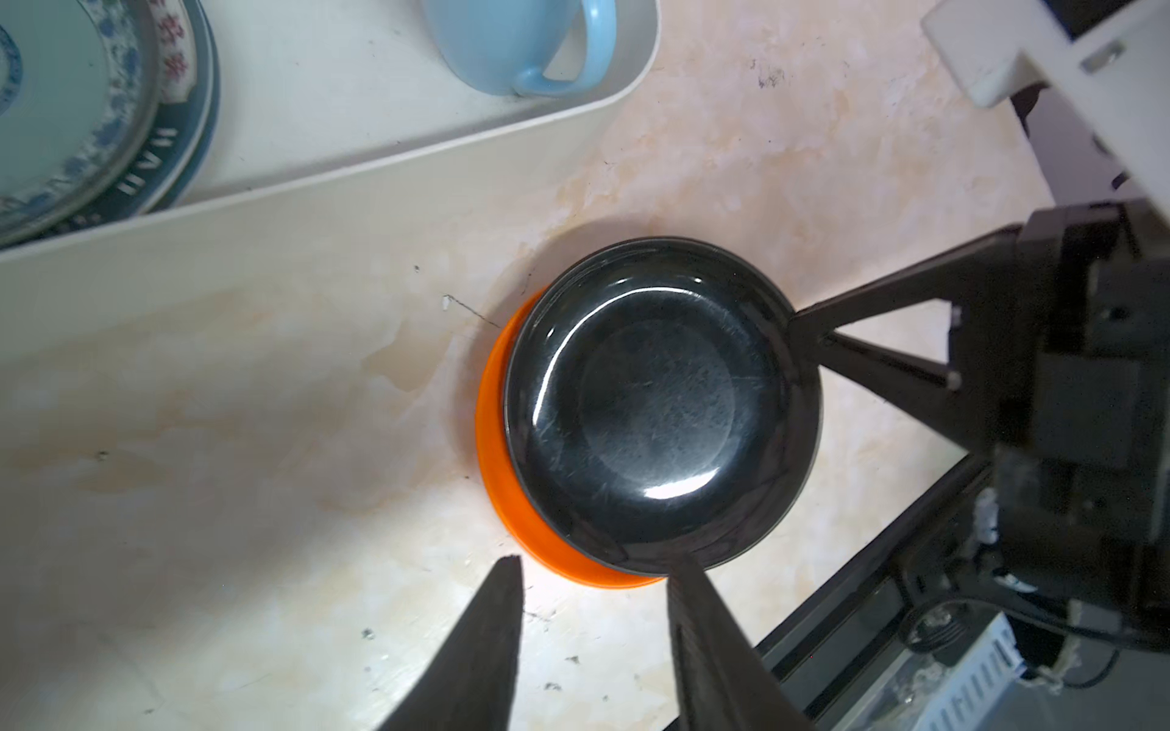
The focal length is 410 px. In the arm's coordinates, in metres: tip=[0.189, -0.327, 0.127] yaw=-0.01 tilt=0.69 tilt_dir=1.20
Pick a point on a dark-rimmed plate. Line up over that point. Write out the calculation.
Dark-rimmed plate: at (664, 399)
Where the gripper would land: (524, 510)
Offset right in the picture ≈ 0.069 m
Offset up in the picture ≈ 0.048 m
Picture right, in the arm's axes = (cos(yaw), sin(yaw)) = (cos(-0.01), sin(-0.01)) = (1.000, -0.010)
Picture up, in the arm's axes = (-sin(yaw), cos(yaw)) = (0.010, 1.000)
Move = offset right × picture right + offset up × picture up = 0.069 × (1.000, -0.010) + 0.048 × (0.010, 1.000) = (0.069, 0.047) m
New position = tip + move = (0.189, -0.327) + (0.069, 0.047) = (0.258, -0.280) m
Length of the move = √(0.069² + 0.047²) = 0.083 m
Lined up already (within 0.02 m)? 0.083 ≥ 0.02, so no
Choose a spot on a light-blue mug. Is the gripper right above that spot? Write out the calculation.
Light-blue mug: at (497, 39)
Where the gripper would land: (524, 510)
Offset right in the picture ≈ -0.020 m
Offset up in the picture ≈ 0.199 m
Picture right, in the arm's axes = (cos(yaw), sin(yaw)) = (cos(-0.01), sin(-0.01)) = (1.000, -0.010)
Picture up, in the arm's axes = (-sin(yaw), cos(yaw)) = (0.010, 1.000)
Move = offset right × picture right + offset up × picture up = -0.020 × (1.000, -0.010) + 0.199 × (0.010, 1.000) = (-0.018, 0.199) m
New position = tip + move = (0.189, -0.327) + (-0.018, 0.199) = (0.171, -0.128) m
Length of the move = √((-0.018)² + 0.199²) = 0.200 m
Lined up (within 0.02 m)? 0.200 ≥ 0.02, so no
